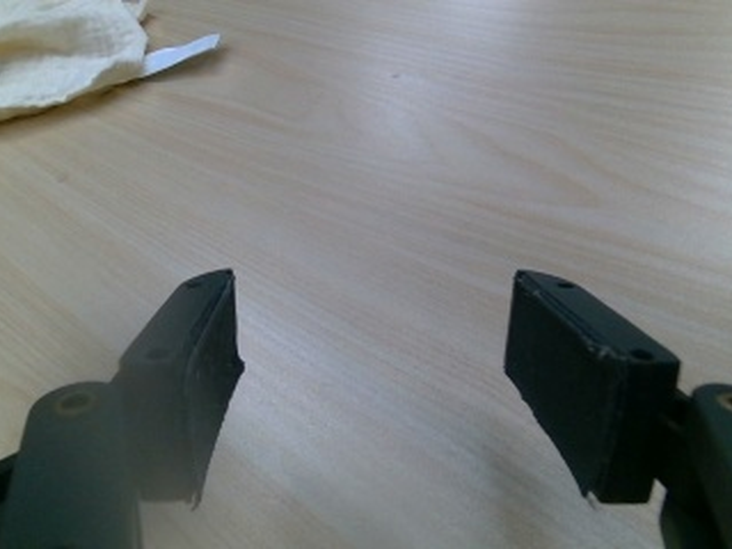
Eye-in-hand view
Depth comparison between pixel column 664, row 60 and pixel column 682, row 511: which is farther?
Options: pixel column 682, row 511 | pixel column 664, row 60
pixel column 664, row 60

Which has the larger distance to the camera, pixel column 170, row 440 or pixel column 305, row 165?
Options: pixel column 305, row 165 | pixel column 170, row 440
pixel column 305, row 165

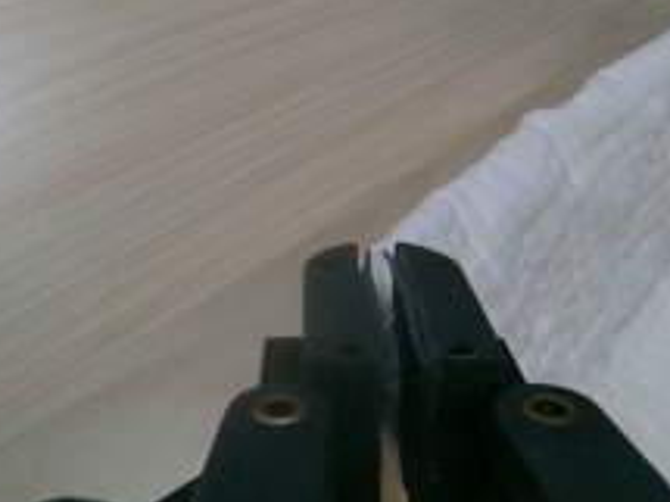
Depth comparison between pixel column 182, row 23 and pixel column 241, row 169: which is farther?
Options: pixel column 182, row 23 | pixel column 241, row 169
pixel column 182, row 23

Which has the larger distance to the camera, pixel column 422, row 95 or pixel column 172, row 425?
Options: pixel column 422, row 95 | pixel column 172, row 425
pixel column 422, row 95

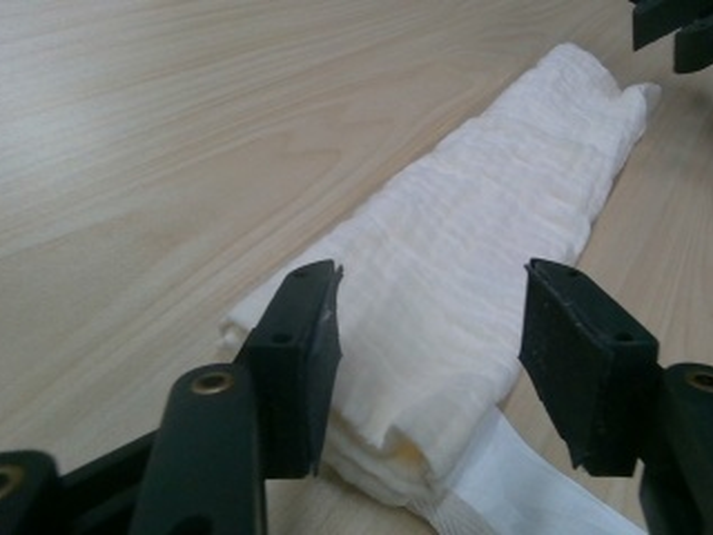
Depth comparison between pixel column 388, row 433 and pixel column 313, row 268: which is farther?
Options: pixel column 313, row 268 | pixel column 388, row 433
pixel column 388, row 433

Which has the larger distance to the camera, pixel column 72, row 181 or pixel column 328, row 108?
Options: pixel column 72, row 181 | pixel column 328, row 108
pixel column 328, row 108

